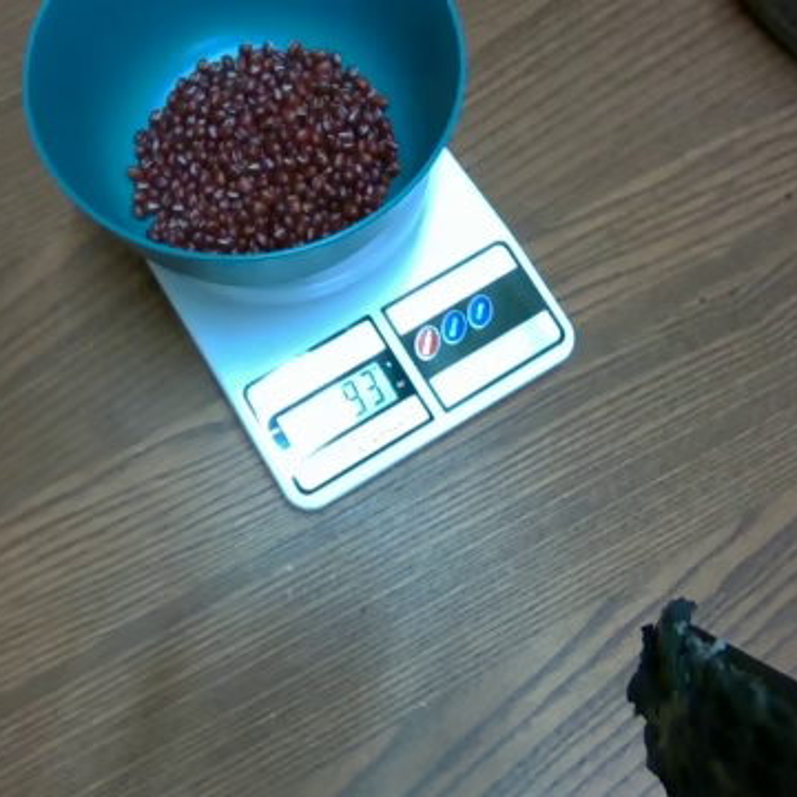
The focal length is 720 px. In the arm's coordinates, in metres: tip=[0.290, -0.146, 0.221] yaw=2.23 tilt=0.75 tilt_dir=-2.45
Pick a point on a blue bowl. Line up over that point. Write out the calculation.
Blue bowl: at (116, 47)
Where the gripper would land: (318, 630)
Offset right in the picture ≈ -0.089 m
Offset up in the picture ≈ 0.242 m
Picture right, in the arm's axes = (cos(yaw), sin(yaw)) = (cos(2.23), sin(2.23)) = (-0.612, 0.790)
Picture up, in the arm's axes = (-sin(yaw), cos(yaw)) = (-0.790, -0.612)
Move = offset right * picture right + offset up * picture up = -0.089 * (-0.612, 0.790) + 0.242 * (-0.790, -0.612) = (-0.137, -0.218) m
Target = tip + move = (0.290, -0.146) + (-0.137, -0.218) = (0.153, -0.364) m
Length of the move = sqrt((-0.137)^2 + (-0.218)^2) = 0.257 m
Lined up to begin with (within 0.02 m)? 0.257 >= 0.02, so no
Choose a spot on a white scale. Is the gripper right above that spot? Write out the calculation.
White scale: at (361, 355)
Where the gripper would land: (318, 630)
Offset right in the picture ≈ 0.019 m
Offset up in the picture ≈ 0.119 m
Picture right, in the arm's axes = (cos(yaw), sin(yaw)) = (cos(2.23), sin(2.23)) = (-0.612, 0.790)
Picture up, in the arm's axes = (-sin(yaw), cos(yaw)) = (-0.790, -0.612)
Move = offset right * picture right + offset up * picture up = 0.019 * (-0.612, 0.790) + 0.119 * (-0.790, -0.612) = (-0.106, -0.058) m
Target = tip + move = (0.290, -0.146) + (-0.106, -0.058) = (0.184, -0.204) m
Length of the move = sqrt((-0.106)^2 + (-0.058)^2) = 0.121 m
Lined up (within 0.02 m)? 0.121 >= 0.02, so no
